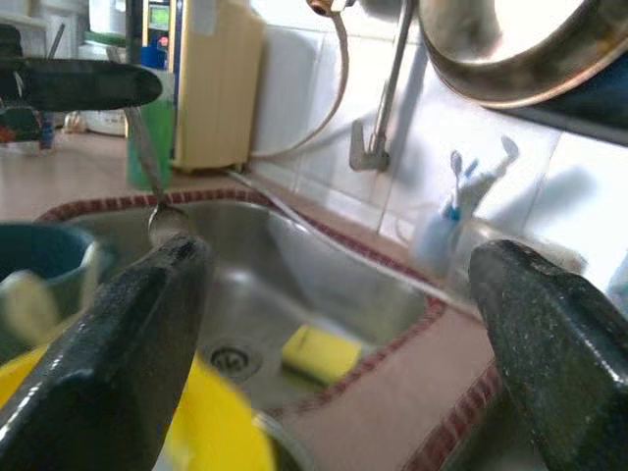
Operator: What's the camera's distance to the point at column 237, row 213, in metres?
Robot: roughly 0.674 metres
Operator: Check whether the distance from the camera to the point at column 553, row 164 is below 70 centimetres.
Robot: yes
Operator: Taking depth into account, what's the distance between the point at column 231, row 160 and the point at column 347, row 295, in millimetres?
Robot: roughly 355 millimetres
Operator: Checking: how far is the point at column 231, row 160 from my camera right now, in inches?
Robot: roughly 29.6 inches
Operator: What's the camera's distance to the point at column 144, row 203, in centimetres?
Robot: roughly 57.7 centimetres
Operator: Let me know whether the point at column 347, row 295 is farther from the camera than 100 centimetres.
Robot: no
